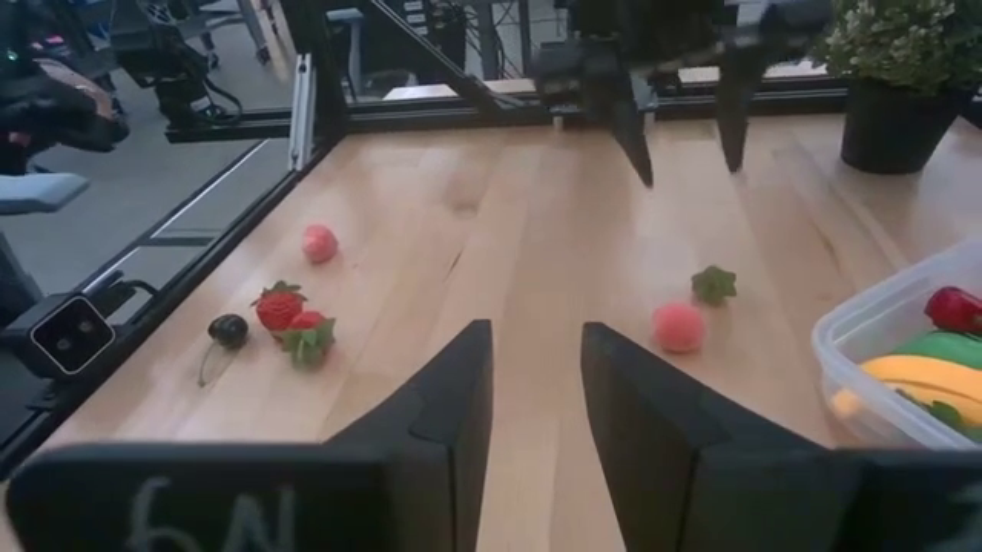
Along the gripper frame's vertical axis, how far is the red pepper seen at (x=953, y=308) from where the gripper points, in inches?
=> Down: 2.1 in
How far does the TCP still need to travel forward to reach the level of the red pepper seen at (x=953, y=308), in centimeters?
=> About 14.3 cm
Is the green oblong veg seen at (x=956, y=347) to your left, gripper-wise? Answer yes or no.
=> No
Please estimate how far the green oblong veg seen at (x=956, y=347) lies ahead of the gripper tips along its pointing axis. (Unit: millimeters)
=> About 129 mm
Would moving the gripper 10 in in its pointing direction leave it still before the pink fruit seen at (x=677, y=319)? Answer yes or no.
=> No
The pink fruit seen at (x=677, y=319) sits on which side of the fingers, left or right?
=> Right
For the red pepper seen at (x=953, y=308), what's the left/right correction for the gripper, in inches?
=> Right: 9.4 in
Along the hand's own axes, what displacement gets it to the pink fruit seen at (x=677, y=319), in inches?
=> Right: 4.2 in, down: 3.1 in, forward: 7.1 in
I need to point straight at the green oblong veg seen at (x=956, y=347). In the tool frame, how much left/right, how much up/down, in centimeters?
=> Right: 23.2 cm, down: 6.9 cm
